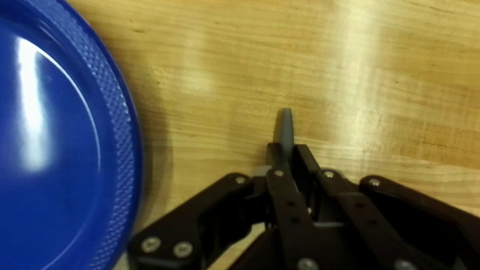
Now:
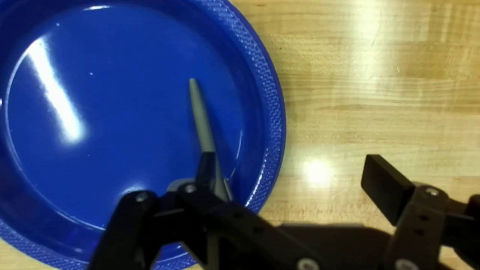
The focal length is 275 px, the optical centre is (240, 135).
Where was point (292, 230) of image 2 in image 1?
on the gripper
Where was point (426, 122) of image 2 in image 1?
hidden
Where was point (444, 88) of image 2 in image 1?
[352, 157]
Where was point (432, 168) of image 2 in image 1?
hidden
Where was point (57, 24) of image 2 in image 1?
out of view
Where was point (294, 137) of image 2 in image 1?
[167, 191]
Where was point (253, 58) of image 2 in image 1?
[103, 85]
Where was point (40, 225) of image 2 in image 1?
out of view
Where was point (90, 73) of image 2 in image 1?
out of view
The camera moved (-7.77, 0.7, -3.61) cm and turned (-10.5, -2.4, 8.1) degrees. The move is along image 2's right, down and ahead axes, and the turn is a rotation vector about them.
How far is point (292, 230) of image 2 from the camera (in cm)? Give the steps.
Match in image 1: it moves with the camera, so can't triangulate
Depth ≈ 9.4 cm
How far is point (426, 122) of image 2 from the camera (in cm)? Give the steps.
Match in image 1: hidden, so can't triangulate
Depth ≈ 21.8 cm
